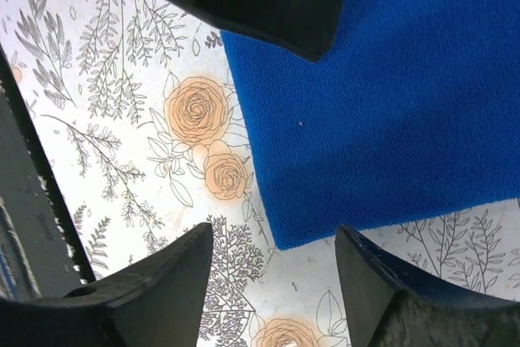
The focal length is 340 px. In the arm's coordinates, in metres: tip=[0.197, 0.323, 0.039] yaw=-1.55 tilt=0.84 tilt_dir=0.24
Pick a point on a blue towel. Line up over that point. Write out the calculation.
Blue towel: pixel (437, 122)
Where the gripper would land: (286, 219)
Error right in the picture ≈ 0.071 m
Error up in the picture ≈ 0.048 m
Picture right, in the arm's axes = (cos(yaw), sin(yaw)) = (cos(-1.55), sin(-1.55)) = (0.021, -1.000)
Picture up, in the arm's axes = (-sin(yaw), cos(yaw)) = (1.000, 0.021)
Move = error right × picture right + error up × picture up = 0.071 × (0.021, -1.000) + 0.048 × (1.000, 0.021) = (0.049, -0.070) m
Goal = tip + move = (0.197, 0.323) + (0.049, -0.070) = (0.246, 0.253) m
Distance to move = √(0.049² + (-0.070)²) = 0.085 m
Lined up before moving (within 0.02 m)? 0.085 ≥ 0.02, so no
